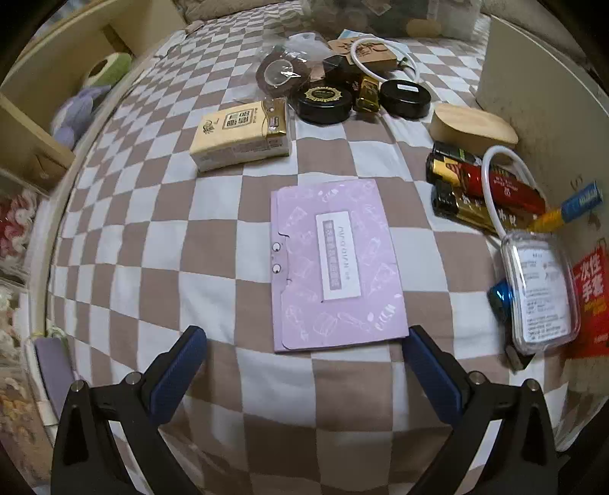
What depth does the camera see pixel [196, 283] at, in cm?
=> Estimated at 12.6 cm.
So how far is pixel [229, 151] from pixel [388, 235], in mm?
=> Roughly 113 mm in a straight line.
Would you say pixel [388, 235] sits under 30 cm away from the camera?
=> Yes.
